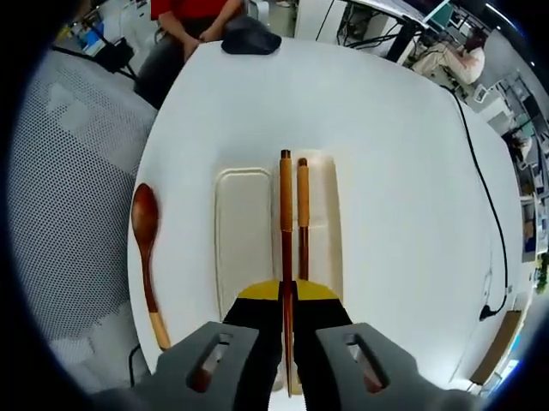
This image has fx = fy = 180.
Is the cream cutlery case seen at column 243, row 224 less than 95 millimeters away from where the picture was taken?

no

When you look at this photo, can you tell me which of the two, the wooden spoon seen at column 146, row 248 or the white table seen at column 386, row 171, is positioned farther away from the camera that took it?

the white table

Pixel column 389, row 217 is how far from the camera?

roughly 16.5 centimeters

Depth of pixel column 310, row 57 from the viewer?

roughly 21.8 centimeters

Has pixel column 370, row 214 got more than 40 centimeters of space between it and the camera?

no

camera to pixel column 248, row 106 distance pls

roughly 18.6 centimeters

